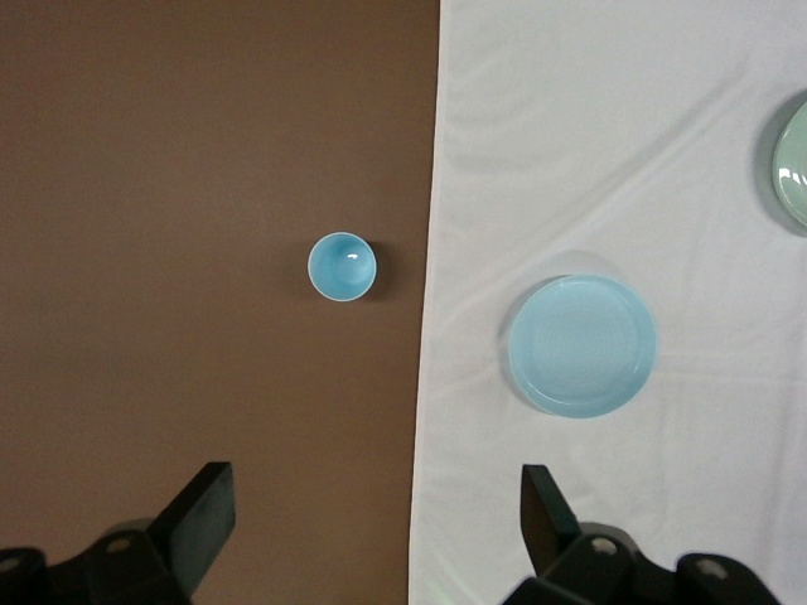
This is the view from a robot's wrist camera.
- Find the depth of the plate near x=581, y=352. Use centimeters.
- 62.2 centimeters
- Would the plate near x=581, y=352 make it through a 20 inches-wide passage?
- yes
